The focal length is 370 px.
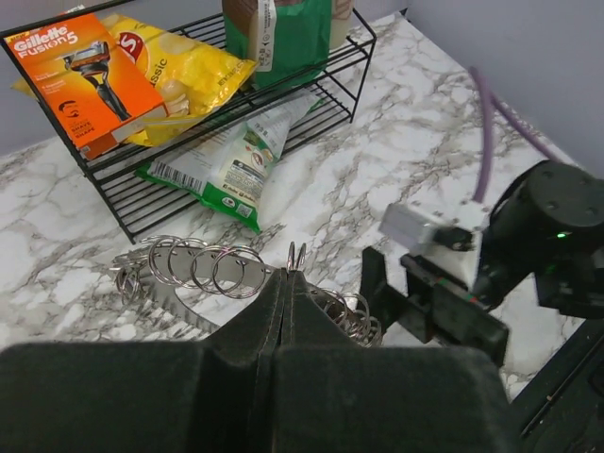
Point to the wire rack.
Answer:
[142,203]

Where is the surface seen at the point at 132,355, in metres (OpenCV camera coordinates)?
(-0.015, 0.011, 0.033)

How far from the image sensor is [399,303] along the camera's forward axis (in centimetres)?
34.0

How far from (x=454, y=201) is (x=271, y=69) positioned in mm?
370

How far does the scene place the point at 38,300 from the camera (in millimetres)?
465

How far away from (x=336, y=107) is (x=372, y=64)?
160 millimetres

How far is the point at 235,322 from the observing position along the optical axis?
3.55 inches

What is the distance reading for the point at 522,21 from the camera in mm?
711

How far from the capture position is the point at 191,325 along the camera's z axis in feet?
1.534

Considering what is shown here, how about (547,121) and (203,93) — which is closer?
(203,93)

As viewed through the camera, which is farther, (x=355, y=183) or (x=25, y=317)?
(x=355, y=183)

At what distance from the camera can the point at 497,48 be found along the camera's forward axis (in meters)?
0.773

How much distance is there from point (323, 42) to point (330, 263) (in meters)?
0.303

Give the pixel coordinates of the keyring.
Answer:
(203, 269)

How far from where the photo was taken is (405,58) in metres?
0.789

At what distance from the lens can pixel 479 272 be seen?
0.306 m

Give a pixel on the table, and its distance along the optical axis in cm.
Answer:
(396, 161), 64.9 cm

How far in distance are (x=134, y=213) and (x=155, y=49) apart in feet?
0.744

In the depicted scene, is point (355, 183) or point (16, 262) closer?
point (16, 262)

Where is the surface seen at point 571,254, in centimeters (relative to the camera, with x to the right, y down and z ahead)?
(21.2, 1.8, 29.0)
